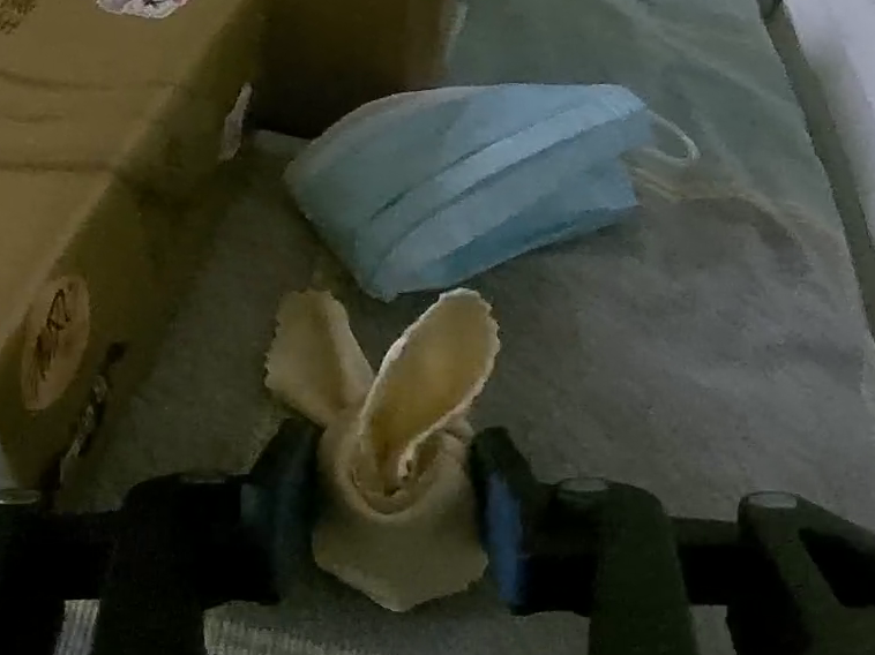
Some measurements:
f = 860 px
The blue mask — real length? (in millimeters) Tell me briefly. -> 85mm.
